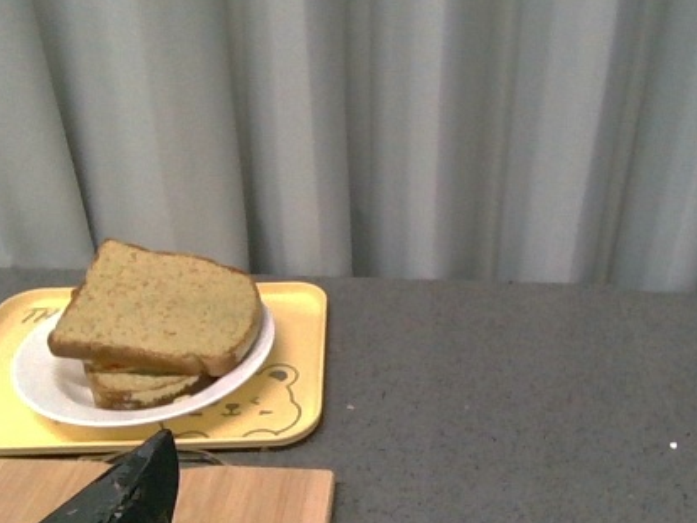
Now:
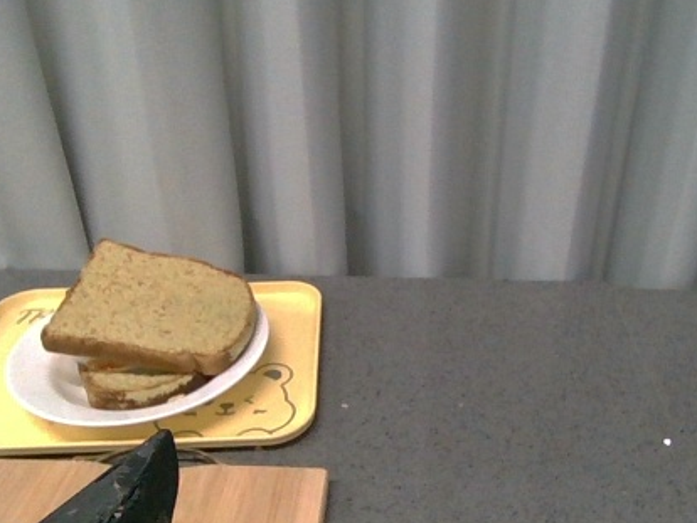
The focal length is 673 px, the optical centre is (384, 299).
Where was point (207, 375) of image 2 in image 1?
[213, 376]
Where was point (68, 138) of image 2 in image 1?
[73, 137]
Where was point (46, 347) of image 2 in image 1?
[52, 351]
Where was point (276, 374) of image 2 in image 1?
[282, 375]
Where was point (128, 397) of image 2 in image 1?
[134, 398]
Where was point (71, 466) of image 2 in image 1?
[77, 466]
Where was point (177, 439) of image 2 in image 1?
[181, 440]
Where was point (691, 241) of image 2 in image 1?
[696, 244]
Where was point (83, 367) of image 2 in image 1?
[89, 367]
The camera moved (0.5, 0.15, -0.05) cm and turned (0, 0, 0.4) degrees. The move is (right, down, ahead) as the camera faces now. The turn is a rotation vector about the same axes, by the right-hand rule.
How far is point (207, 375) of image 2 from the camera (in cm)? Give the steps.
Match in image 1: (213, 376)
Lens distortion: small
Without the rotation = (213, 376) rotated by (0, 0, -0.4) degrees = (214, 377)
Parallax in x = 214 − 207 = 7 px, too small to triangulate
Depth ≈ 50.9 cm
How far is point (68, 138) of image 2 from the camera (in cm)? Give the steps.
Match in image 1: (73, 137)
Lens distortion: small
Without the rotation = (73, 137) rotated by (0, 0, -0.4) degrees = (72, 139)
Parallax in x = 72 − 68 = 4 px, too small to triangulate
Depth ≈ 66.5 cm
